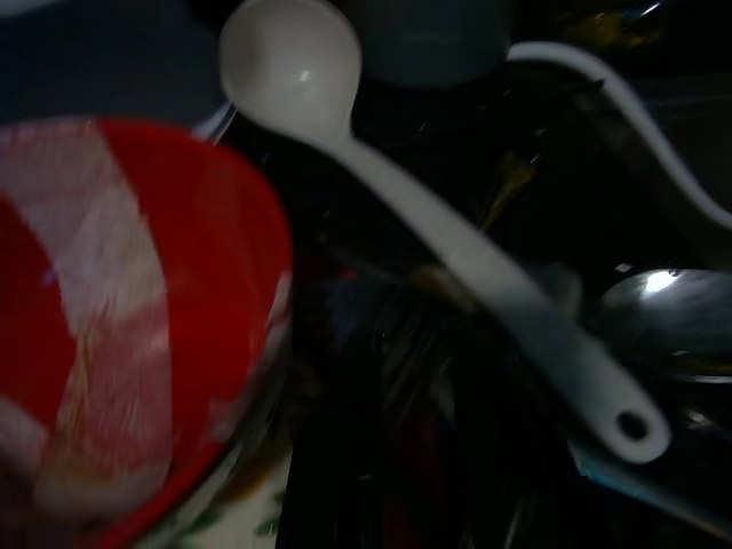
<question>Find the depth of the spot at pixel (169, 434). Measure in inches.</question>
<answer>5.8</answer>
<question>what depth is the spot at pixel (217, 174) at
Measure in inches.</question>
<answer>5.2</answer>
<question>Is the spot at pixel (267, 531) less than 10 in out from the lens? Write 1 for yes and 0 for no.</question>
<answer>1</answer>
